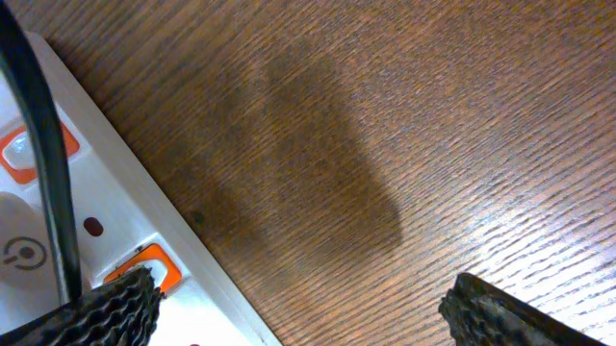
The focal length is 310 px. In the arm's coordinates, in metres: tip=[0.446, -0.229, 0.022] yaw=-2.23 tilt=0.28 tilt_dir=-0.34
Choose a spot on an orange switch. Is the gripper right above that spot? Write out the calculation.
Orange switch: at (152, 254)
Where the gripper would land: (312, 248)
Offset right in the picture ≈ -0.054 m
Offset up in the picture ≈ 0.004 m
Picture right, in the arm's axes = (cos(yaw), sin(yaw)) = (cos(-2.23), sin(-2.23)) = (-0.612, -0.790)
Picture up, in the arm's axes = (-sin(yaw), cos(yaw)) = (0.790, -0.612)
Move = offset right · picture right + offset up · picture up = -0.054 · (-0.612, -0.790) + 0.004 · (0.790, -0.612) = (0.036, 0.040) m
Goal = tip + move = (0.446, -0.229) + (0.036, 0.040) = (0.482, -0.189) m
Distance to move = √(0.036² + 0.040²) = 0.054 m
Lined up (within 0.02 m)? 0.054 ≥ 0.02, so no
